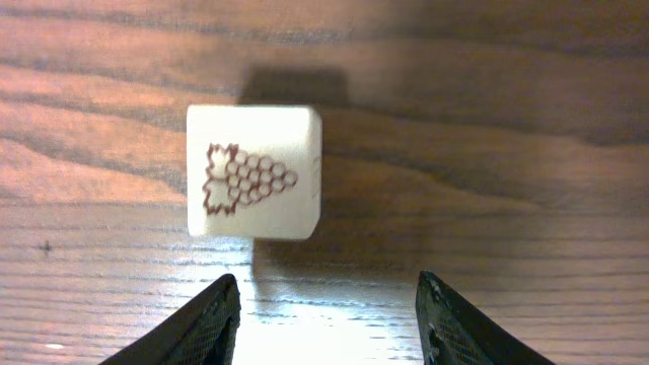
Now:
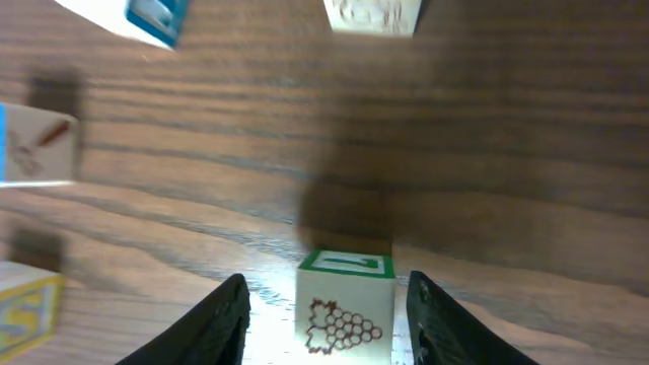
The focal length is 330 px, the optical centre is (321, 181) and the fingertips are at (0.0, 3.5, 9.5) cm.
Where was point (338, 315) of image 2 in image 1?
[241, 161]
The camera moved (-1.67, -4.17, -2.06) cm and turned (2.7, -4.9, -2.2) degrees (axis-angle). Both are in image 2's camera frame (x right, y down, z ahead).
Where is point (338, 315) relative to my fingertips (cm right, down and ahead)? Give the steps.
Match in image 1: (241, 161)
Lens distortion: small
Corrected for the turn = (241, 161) rotated by (-2.7, 4.9, 2.2) degrees = (271, 174)
Disparity in y = 174 - 315 = -141 px
Pixels from centre = 174 - 181 = -7 px
Depth = (focal length × move down - pixels from centre × move ahead) / disparity = (330 × (-4.17) - (-7) × (-2.06)) / (-141) = (-1376.1 - 14.42) / (-141) = -1390.52 / (-141) = 9.9 cm
Right of the camera = (x - centre x) × depth / focal length = (338 - 321) × 9.9 / 330 = 0.5 cm
Down from the camera = (y - centre y) × depth / focal length = (315 - 181) × 9.9 / 330 = 4.0 cm
Offset = (right, down, depth) - fingertips = (0.5, 4.0, 9.9) - (0.0, 3.5, 9.5) = (0.5, 0.5, 0.4) cm
If I closed now, would that point be between the fingertips? yes
